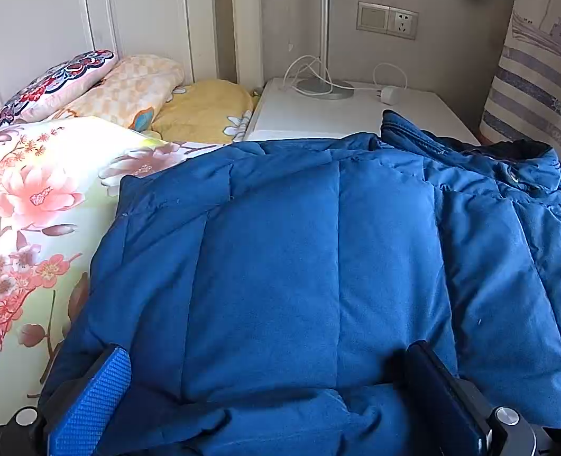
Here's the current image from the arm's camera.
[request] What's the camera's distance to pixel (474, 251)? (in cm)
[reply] About 11.7 centimeters
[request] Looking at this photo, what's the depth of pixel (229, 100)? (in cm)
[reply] About 74.1 centimeters
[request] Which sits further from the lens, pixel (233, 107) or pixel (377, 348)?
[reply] Pixel (233, 107)
